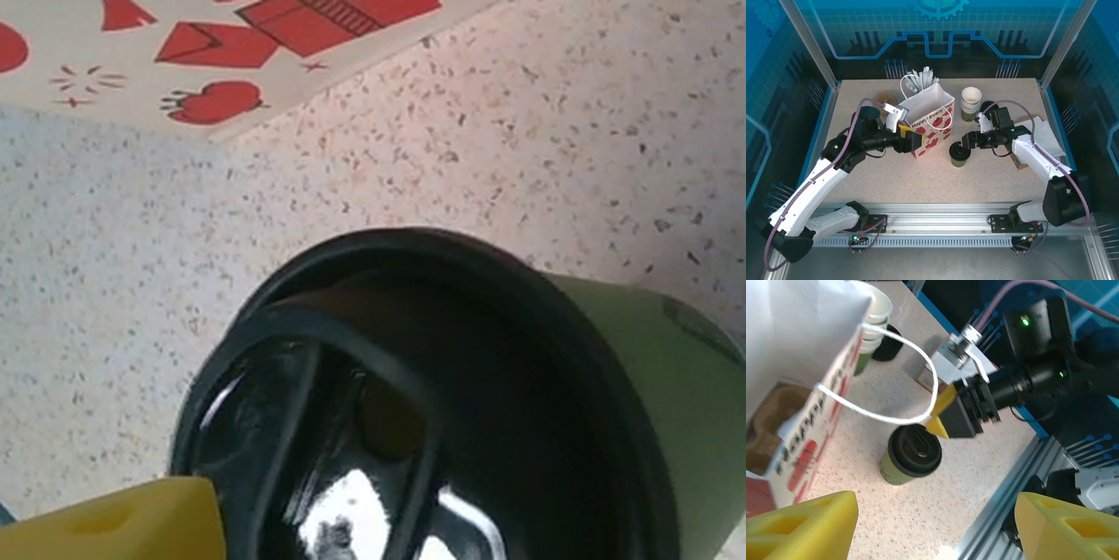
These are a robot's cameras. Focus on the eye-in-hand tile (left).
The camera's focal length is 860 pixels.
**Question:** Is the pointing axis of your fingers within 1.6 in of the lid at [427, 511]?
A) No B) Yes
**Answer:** B) Yes

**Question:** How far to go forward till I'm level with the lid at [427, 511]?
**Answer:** 0.5 in

